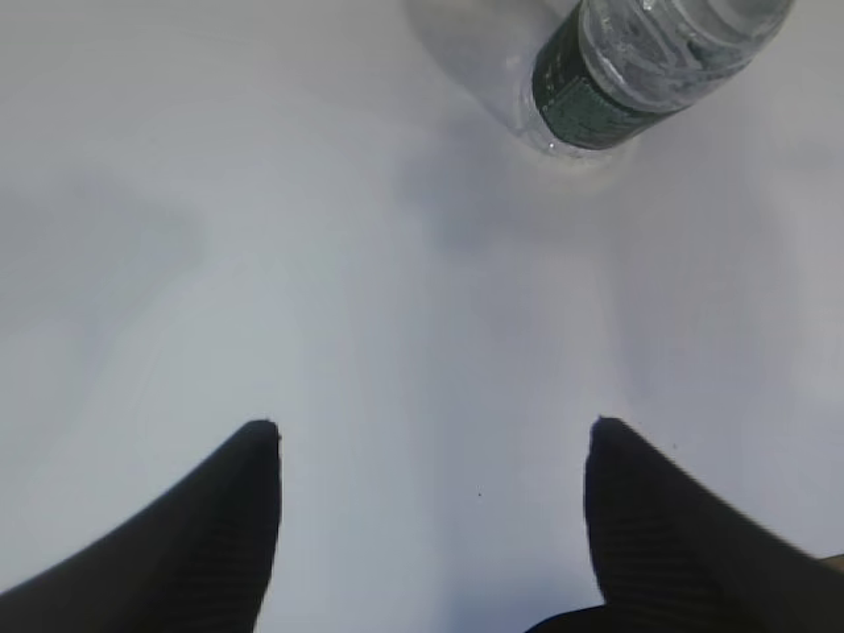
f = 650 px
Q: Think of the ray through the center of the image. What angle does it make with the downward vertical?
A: about 9°
